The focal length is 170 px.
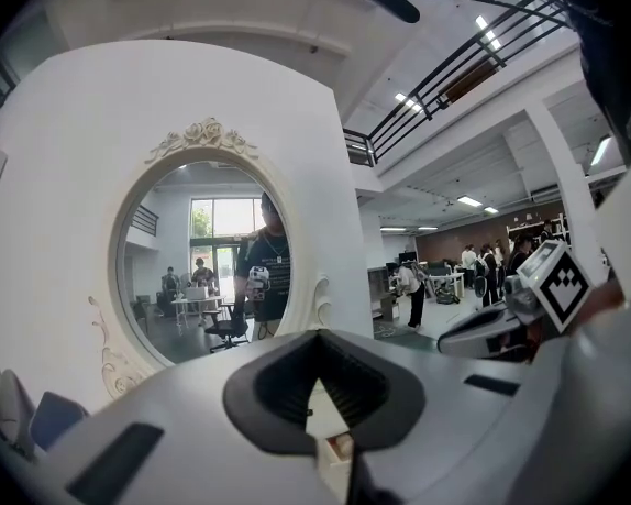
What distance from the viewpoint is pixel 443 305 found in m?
3.79

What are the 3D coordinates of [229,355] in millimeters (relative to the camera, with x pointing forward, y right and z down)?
(67, -41, 50)

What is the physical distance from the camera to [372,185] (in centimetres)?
263.0

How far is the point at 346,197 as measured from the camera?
20.68 inches

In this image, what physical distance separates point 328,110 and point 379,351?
0.81 meters

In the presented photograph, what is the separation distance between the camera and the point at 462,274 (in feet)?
13.57

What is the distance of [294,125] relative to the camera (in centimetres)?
47.0

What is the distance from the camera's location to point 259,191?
1.331ft

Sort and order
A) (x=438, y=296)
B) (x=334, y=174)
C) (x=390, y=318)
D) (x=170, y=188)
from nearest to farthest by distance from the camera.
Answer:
(x=170, y=188) < (x=334, y=174) < (x=390, y=318) < (x=438, y=296)

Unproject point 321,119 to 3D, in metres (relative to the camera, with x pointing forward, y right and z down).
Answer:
(0.534, 0.023, -0.511)

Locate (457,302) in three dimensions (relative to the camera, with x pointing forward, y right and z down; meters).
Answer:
(3.696, 3.984, 1.395)

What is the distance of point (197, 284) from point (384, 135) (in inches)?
156.32

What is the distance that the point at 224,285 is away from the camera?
1.200 feet

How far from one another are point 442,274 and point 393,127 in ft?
14.21

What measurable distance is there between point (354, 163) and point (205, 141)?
9.085 ft

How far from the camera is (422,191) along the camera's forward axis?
330.3cm

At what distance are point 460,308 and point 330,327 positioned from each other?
4757 millimetres

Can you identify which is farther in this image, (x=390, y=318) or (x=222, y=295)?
(x=390, y=318)

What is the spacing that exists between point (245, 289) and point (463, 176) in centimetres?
410.1

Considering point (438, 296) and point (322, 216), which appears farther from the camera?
point (438, 296)

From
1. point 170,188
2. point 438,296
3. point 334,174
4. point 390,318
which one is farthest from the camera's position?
point 438,296

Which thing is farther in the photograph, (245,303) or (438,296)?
(438,296)

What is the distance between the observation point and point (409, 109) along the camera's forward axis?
6.797ft
